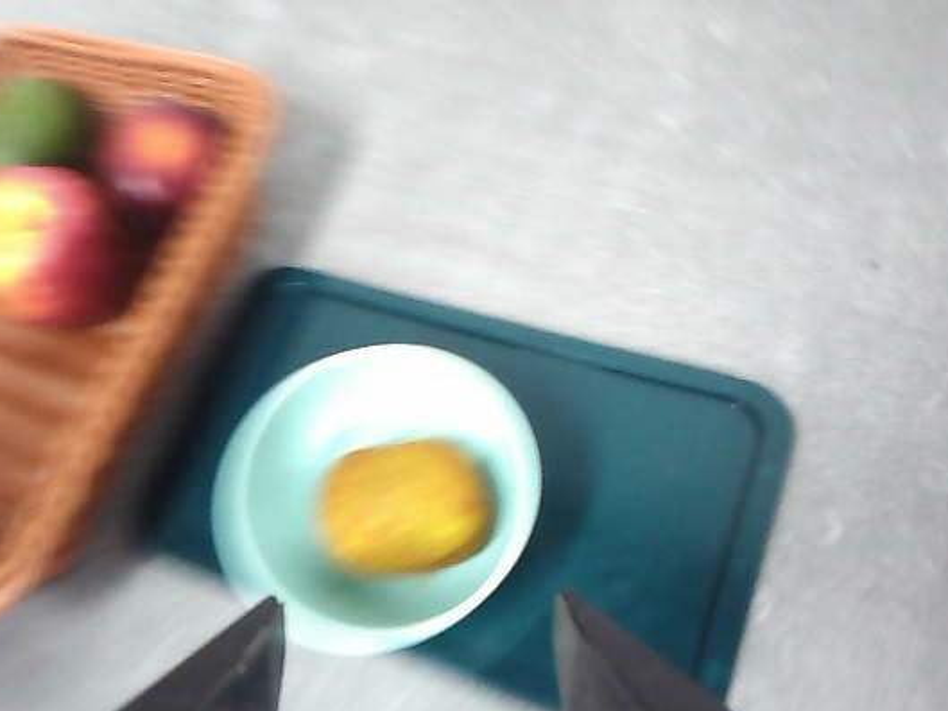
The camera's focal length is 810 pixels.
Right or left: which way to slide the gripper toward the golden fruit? Left, no doubt.
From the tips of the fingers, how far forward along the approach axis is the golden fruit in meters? 0.316 m forward.
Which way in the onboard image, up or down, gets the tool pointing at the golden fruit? Shift up, then it points at the golden fruit.
